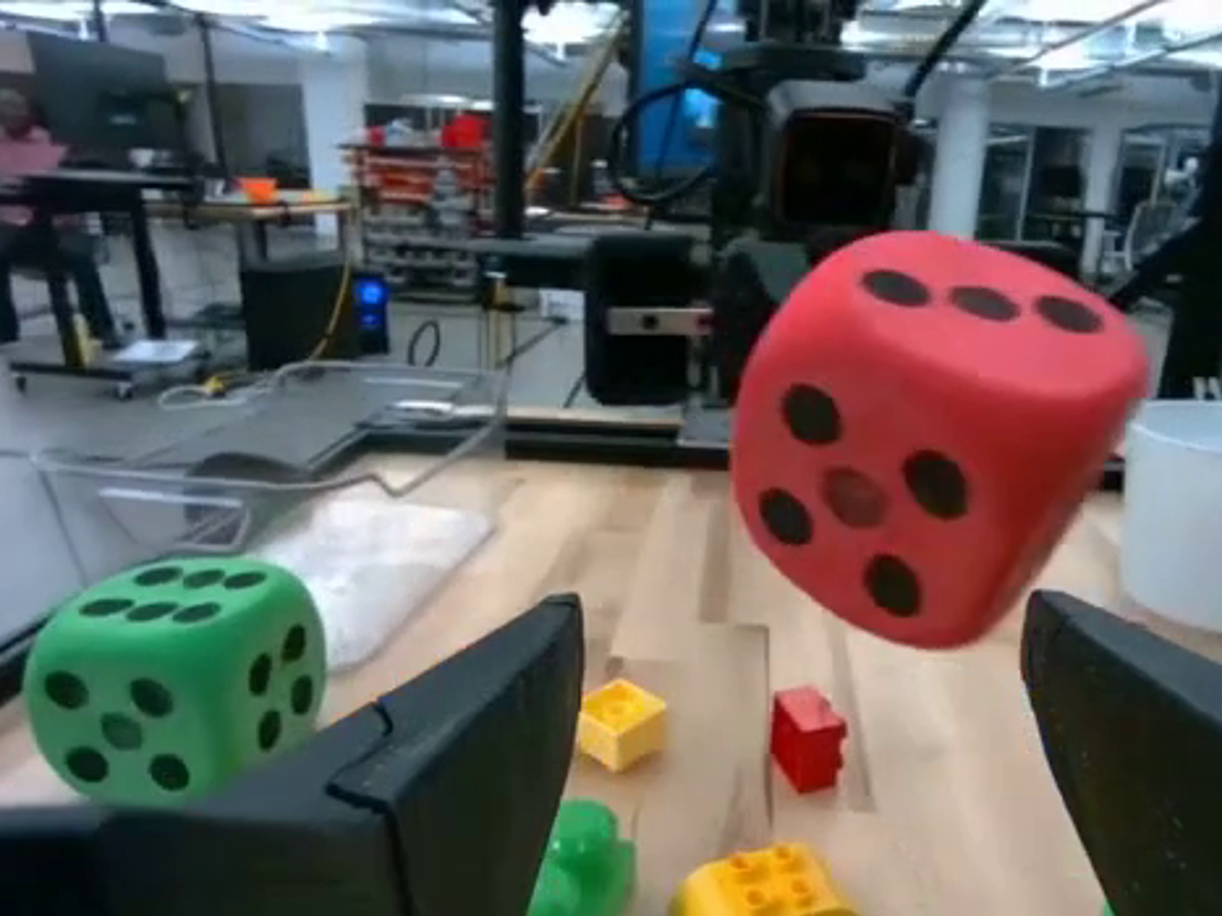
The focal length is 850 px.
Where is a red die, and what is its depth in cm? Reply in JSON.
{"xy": [922, 430], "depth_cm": 18.0}
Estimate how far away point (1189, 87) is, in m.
4.403
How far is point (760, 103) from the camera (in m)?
0.350
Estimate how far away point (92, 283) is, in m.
4.170
